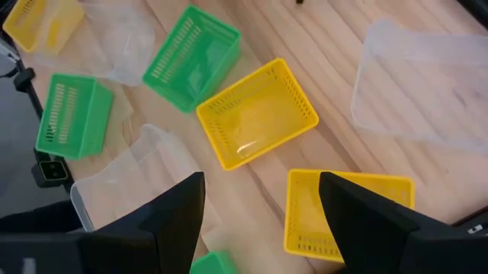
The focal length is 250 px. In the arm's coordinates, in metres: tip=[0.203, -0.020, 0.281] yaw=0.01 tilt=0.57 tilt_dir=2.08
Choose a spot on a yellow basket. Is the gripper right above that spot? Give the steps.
Yellow basket: at (309, 238)
Spot straight below the gripper: (301, 175)
Offset right in the picture ≈ 0.005 m
Offset up in the picture ≈ -0.094 m
Picture right, in the arm's axes = (cos(yaw), sin(yaw)) = (cos(0.01), sin(0.01)) = (1.000, 0.010)
Picture up, in the arm's axes = (-sin(yaw), cos(yaw)) = (-0.010, 1.000)
Move = offset right × picture right + offset up × picture up = 0.005 × (1.000, 0.010) + (-0.094) × (-0.010, 1.000) = (0.006, -0.094) m
New position = tip + move = (0.203, -0.020) + (0.006, -0.094) = (0.209, -0.114) m
Distance to move = √(0.006² + (-0.094)²) = 0.094 m
Lined up (within 0.02 m)? 0.094 ≥ 0.02, so no
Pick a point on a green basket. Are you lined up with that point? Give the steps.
Green basket: at (199, 53)
Spot straight below the gripper: (301, 175)
Offset right in the picture ≈ -0.181 m
Offset up in the picture ≈ 0.223 m
Picture right, in the arm's axes = (cos(yaw), sin(yaw)) = (cos(0.01), sin(0.01)) = (1.000, 0.010)
Picture up, in the arm's axes = (-sin(yaw), cos(yaw)) = (-0.010, 1.000)
Move = offset right × picture right + offset up × picture up = -0.181 × (1.000, 0.010) + 0.223 × (-0.010, 1.000) = (-0.183, 0.221) m
New position = tip + move = (0.203, -0.020) + (-0.183, 0.221) = (0.020, 0.201) m
Distance to move = √((-0.183)² + 0.221²) = 0.287 m
Lined up (within 0.02 m)? 0.287 ≥ 0.02, so no
